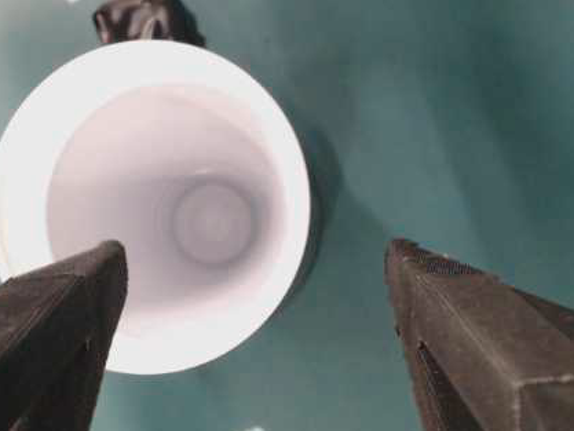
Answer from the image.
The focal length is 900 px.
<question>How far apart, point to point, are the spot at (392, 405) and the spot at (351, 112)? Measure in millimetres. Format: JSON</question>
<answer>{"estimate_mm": 93}</answer>
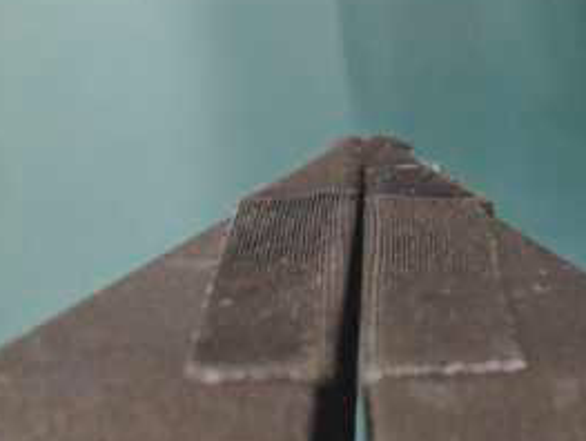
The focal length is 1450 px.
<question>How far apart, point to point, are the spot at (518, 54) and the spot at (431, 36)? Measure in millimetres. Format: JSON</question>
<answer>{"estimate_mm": 17}</answer>
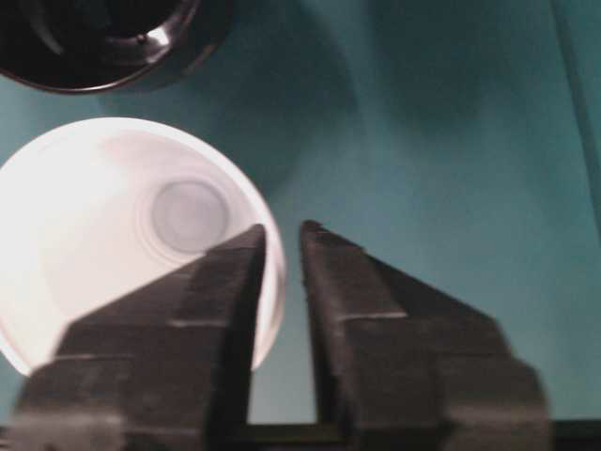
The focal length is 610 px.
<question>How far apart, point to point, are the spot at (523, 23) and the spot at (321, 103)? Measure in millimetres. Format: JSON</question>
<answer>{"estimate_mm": 71}</answer>
